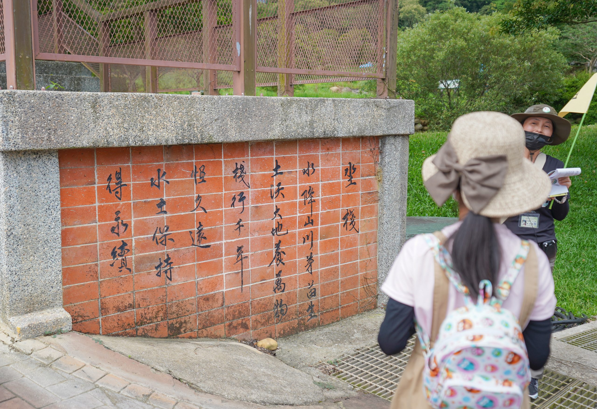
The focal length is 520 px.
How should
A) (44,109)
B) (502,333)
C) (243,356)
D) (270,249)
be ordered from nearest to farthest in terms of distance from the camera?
1. (502,333)
2. (44,109)
3. (243,356)
4. (270,249)

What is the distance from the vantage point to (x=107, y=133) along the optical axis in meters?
3.34

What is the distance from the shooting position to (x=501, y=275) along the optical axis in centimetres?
161

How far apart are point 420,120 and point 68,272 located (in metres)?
17.0

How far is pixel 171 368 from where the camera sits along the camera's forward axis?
316 cm

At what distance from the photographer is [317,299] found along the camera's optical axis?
4859 millimetres

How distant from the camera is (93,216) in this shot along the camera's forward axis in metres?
3.46

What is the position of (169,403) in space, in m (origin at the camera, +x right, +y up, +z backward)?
(-0.67, -1.04, -2.73)

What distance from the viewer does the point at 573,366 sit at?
4.05 meters

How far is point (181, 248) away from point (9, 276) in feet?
3.83

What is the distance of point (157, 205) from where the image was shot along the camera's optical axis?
3.75 m

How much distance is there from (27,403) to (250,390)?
123 centimetres

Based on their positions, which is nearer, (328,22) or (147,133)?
(147,133)

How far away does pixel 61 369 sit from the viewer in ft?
9.29

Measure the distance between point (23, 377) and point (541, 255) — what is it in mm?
2552

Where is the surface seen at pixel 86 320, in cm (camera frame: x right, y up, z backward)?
(-142, -77, -349)

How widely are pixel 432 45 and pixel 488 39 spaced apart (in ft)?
5.59

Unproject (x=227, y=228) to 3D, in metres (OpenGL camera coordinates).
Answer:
(-0.56, -0.19, -4.14)

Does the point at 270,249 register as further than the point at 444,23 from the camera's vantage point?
No

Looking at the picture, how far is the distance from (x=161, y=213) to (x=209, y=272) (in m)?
0.63

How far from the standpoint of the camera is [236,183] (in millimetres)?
4160

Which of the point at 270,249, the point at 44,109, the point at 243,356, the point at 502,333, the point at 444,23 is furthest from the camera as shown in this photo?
the point at 444,23

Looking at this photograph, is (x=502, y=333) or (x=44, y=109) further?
(x=44, y=109)
